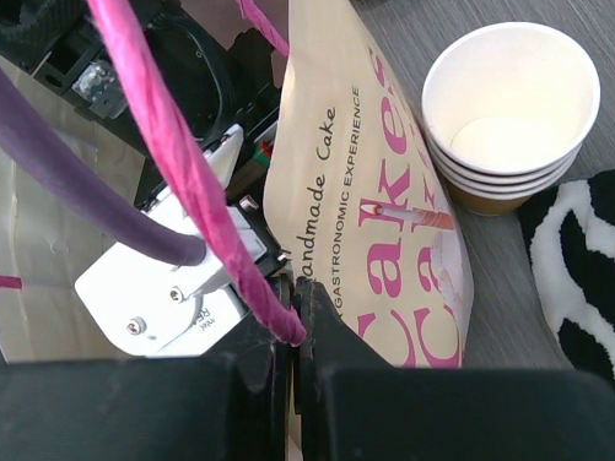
Input: Would you say the spot at pixel (529, 88) is behind the spot at pixel (422, 23), depth-wise, from the camera's view? True or false?
Output: False
Input: Could you work out the distance between the spot at pixel (604, 207) and the spot at pixel (492, 166), in centimetres? Number only.
Output: 11.6
Input: how far away is the spot at pixel (350, 37) from the camera in this shot
Report lengths in centimetres. Number only.
Output: 15.6
Input: Find the depth of the spot at pixel (604, 207). Report lengths in centimetres. Number only.
Output: 31.0
Input: Of the spot at pixel (492, 166) and the spot at pixel (403, 39), which one is farther from the camera?
Output: spot at pixel (403, 39)
Input: Work out how far the spot at pixel (403, 39) is from the spot at pixel (422, 23). Report lengths in centimetres. Number only.
Output: 2.2
Input: What's the range from the camera to the spot at pixel (365, 20), in centimetres? Number only.
Output: 44.0
